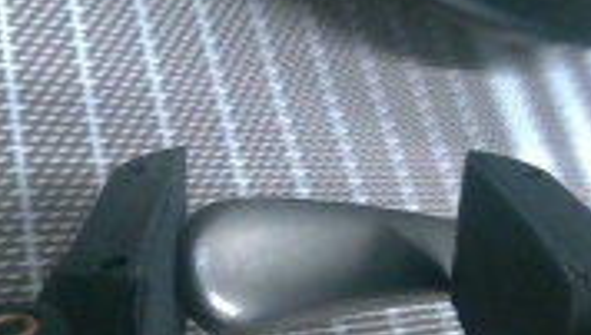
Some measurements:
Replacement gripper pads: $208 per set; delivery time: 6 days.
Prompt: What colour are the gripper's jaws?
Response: The gripper's jaws are black.

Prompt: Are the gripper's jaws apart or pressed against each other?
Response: The jaws are apart.

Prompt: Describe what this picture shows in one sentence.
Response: A smooth, shiny grey metal object like a utensil handle lies between two dark gripper jaws, over a woven surface with pale stripes.

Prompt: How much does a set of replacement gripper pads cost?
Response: $208 per set

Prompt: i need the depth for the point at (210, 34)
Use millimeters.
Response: about 142 mm

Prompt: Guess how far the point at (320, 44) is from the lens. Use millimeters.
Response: about 157 mm

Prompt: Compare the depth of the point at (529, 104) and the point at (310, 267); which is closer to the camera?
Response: the point at (310, 267)

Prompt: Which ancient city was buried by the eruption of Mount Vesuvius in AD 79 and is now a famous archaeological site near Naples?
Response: Pompeii

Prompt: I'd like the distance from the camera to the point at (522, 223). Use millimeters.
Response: about 85 mm

